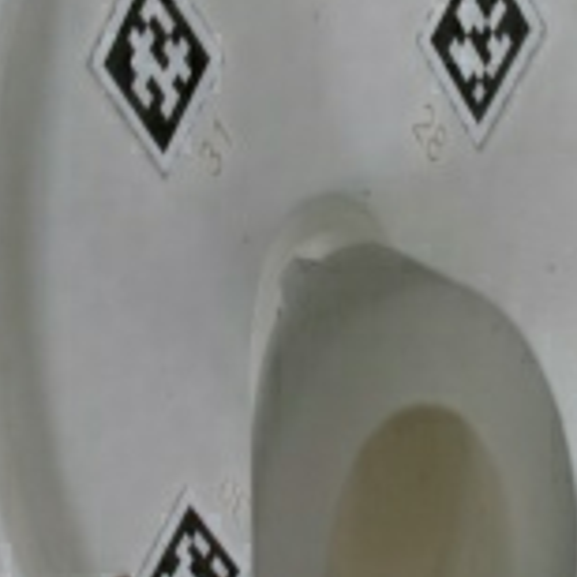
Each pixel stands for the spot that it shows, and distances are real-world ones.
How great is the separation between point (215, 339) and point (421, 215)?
6.4 cm

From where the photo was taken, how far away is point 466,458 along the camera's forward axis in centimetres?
8.2

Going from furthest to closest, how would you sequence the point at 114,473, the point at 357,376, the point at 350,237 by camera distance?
the point at 114,473 → the point at 350,237 → the point at 357,376

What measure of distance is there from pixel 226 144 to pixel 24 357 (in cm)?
6.6

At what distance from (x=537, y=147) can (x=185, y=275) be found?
0.104 m

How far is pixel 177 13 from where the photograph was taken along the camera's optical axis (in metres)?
0.164

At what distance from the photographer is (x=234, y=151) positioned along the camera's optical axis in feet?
0.555

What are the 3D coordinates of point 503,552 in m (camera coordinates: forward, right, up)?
(0.079, 0.030, -0.020)

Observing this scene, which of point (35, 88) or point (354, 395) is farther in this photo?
point (35, 88)

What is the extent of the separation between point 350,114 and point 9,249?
95mm

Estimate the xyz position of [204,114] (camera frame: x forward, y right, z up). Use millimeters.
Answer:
(168, -23, 27)

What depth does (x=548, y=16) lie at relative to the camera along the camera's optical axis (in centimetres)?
16.3

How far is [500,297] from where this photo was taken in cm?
17.2

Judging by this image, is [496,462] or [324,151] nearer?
[496,462]

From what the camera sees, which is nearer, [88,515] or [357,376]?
[357,376]

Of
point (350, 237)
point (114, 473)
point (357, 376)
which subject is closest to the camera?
point (357, 376)

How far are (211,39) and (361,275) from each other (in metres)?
0.092

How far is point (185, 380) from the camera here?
178 mm

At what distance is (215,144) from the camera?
0.555 ft

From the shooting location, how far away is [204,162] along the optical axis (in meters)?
0.170

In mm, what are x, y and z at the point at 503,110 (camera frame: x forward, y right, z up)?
(166, 62, 29)

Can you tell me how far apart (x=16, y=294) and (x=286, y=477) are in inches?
4.91

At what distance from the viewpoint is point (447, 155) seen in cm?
16.8
